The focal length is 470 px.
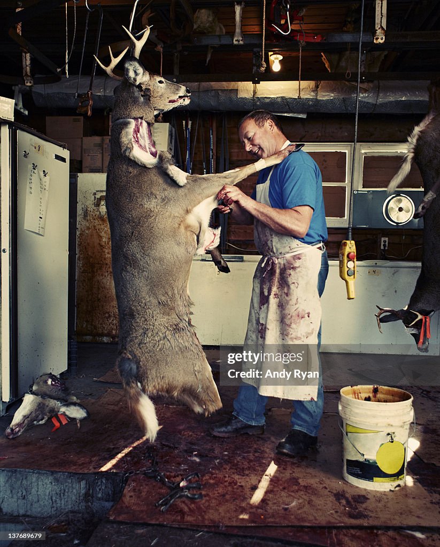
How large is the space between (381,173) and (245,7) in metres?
2.75

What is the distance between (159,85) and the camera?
2730 millimetres

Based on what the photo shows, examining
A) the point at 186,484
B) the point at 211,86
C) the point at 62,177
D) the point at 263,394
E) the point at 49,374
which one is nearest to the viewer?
the point at 186,484

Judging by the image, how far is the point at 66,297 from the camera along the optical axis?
4.43 m

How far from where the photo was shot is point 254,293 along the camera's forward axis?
3.03 meters

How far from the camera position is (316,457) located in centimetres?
279

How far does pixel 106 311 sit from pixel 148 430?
143 inches

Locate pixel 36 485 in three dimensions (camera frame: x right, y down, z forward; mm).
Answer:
(-1005, 1161, 2586)

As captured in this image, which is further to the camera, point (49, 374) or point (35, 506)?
point (49, 374)

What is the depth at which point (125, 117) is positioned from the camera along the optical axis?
2.67 meters

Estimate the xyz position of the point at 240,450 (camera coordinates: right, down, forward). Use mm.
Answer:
(127, 1076, 2883)

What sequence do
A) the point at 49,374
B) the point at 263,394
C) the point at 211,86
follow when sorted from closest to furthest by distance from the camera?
the point at 263,394 < the point at 49,374 < the point at 211,86

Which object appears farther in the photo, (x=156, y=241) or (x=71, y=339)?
(x=71, y=339)

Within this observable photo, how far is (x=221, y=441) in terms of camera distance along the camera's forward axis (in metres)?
3.01

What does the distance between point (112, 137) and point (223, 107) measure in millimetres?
3389

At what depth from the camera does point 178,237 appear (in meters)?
2.63

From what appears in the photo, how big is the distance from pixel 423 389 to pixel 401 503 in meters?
2.06

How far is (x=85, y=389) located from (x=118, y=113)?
8.44 ft

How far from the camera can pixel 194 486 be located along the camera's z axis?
2.42m

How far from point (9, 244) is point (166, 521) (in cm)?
236

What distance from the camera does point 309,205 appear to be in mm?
2730

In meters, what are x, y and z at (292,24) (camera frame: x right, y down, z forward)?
(0.82, -2.81, 5.33)
